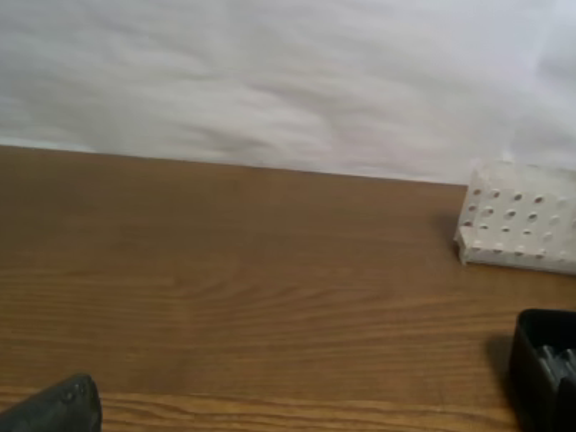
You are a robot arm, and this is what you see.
**Give the horizontal offset in the image from the fingertips to the white perforated plastic rack @ (552, 219). Report lengths in cm. A rough figure will do. Answer in JSON. Use signs: + is right.**
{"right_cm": 22}

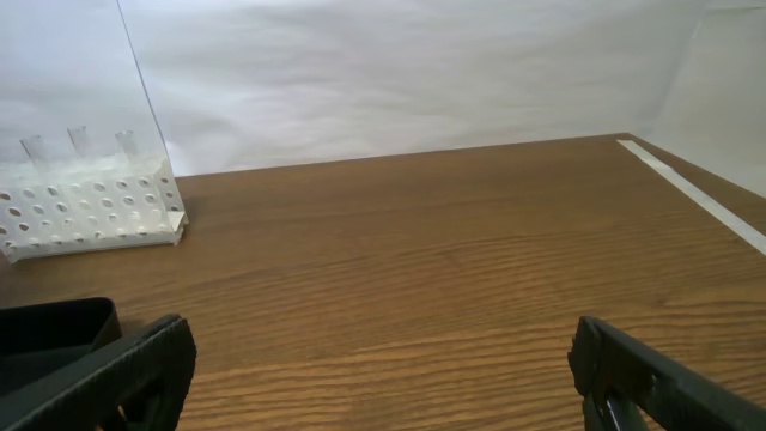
**Give the horizontal offset in the image from the fingertips to the white perforated plastic rack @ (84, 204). Report lengths in cm. A rough figure will do. Answer in JSON. Count right as positive.**
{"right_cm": -34}

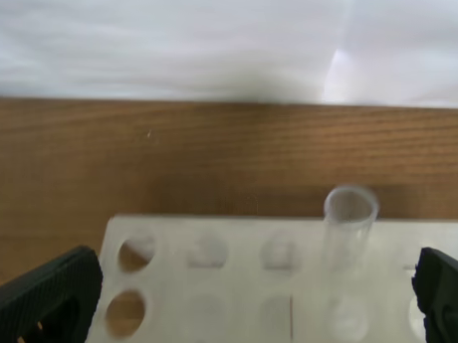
**Give the horizontal offset in the image from the fingertips to the white perforated plastic rack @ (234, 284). Report lengths in cm. A rough figure will do. Answer in JSON. Positive means right.**
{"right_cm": -1}

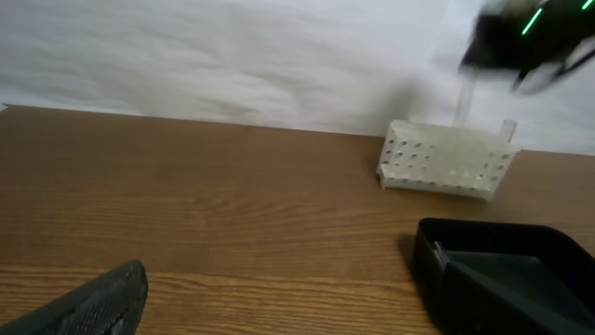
**Give the horizontal offset in the image from the fingertips to the white perforated plastic rack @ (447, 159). Report lengths in cm. A rough figure will do. Answer in JSON. Use signs: + is right.**
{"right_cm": 23}

